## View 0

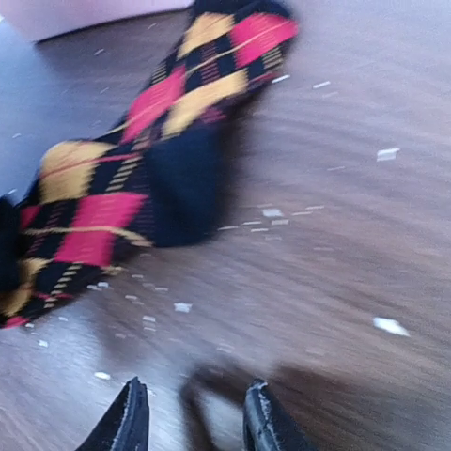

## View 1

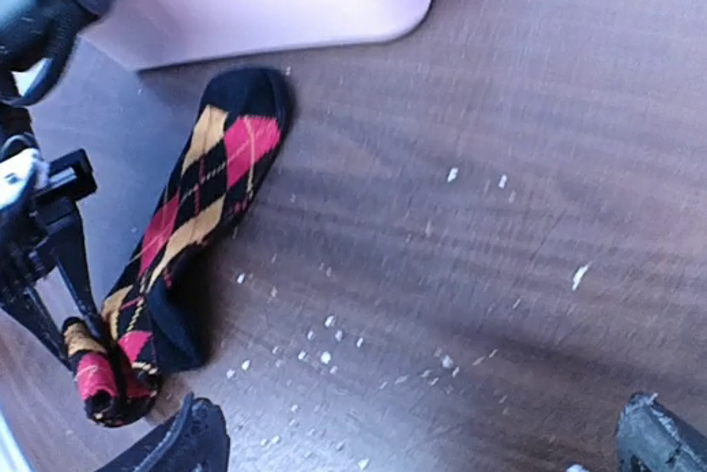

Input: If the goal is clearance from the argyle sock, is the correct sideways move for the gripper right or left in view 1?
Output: right
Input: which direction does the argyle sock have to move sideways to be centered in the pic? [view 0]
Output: right
